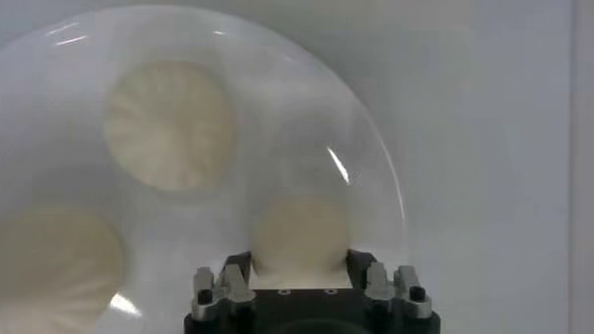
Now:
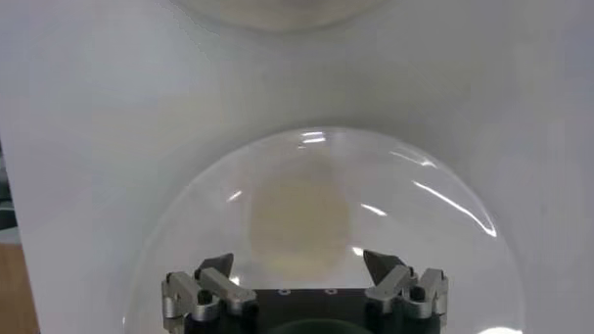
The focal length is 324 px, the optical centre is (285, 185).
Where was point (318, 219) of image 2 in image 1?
[197, 128]
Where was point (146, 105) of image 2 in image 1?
out of view
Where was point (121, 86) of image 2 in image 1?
out of view
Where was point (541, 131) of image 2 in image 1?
[449, 90]
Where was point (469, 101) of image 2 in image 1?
[385, 40]
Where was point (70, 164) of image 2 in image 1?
out of view
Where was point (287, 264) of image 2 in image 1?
[149, 175]
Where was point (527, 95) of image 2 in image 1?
[442, 50]
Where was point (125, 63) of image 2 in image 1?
out of view
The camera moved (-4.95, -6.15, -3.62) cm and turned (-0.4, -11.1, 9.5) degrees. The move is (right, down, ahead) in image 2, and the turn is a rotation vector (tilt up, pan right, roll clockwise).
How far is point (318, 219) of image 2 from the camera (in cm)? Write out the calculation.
Match in image 1: (197, 128)
Lens distortion: small
Without the rotation = (197, 128) rotated by (0.4, 11.1, -9.5) degrees = (253, 137)
Parallax in y = 137 − 219 = -82 px
Pixels from centre = 137 − 185 = -48 px
Depth = (focal length × move down − pixels from centre × move ahead) ÷ parallax = (324 × (-6.15) − (-48) × (-3.62)) ÷ (-82) = (-1992.6 − 173.76) ÷ (-82) = -2166.36 ÷ (-82) = 26.4 cm
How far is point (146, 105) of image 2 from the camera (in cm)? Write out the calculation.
Match in image 1: out of view, so can't triangulate
Depth ≈ 26.0 cm
